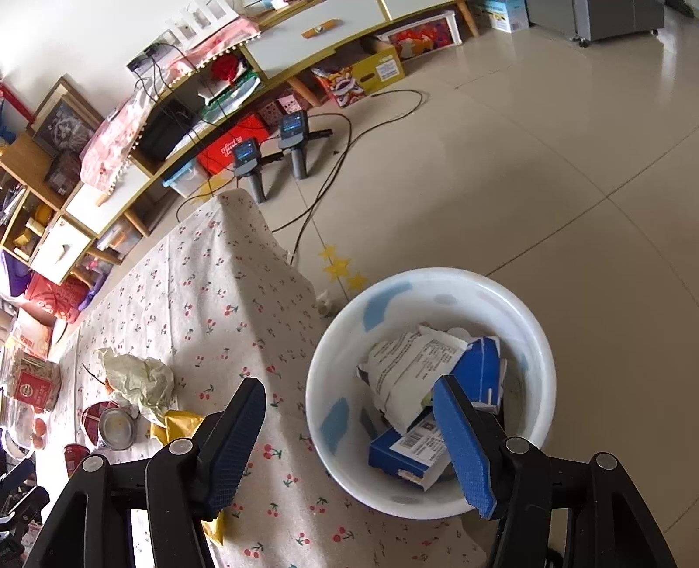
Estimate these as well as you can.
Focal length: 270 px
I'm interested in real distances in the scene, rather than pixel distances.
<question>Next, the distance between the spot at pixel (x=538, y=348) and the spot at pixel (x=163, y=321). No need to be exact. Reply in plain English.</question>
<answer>The distance from the spot at pixel (x=538, y=348) to the spot at pixel (x=163, y=321) is 41 centimeters.</answer>
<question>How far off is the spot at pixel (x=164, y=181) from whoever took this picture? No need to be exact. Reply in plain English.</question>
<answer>Along the camera's viewing axis, the spot at pixel (x=164, y=181) is 101 centimeters out.</answer>
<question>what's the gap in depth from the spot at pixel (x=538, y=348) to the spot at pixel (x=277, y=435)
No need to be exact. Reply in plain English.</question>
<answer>From the camera, the spot at pixel (x=277, y=435) is more distant than the spot at pixel (x=538, y=348) by 5 centimeters.</answer>
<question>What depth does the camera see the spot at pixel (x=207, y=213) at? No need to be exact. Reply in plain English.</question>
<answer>From where the picture was taken, the spot at pixel (x=207, y=213) is about 41 centimeters away.</answer>
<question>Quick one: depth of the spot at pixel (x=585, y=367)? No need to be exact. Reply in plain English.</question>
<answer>The estimated depth of the spot at pixel (x=585, y=367) from the camera is 38 centimeters.</answer>
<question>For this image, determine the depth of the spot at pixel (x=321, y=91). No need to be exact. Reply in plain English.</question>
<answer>Measured from the camera, the spot at pixel (x=321, y=91) is 101 centimeters away.</answer>
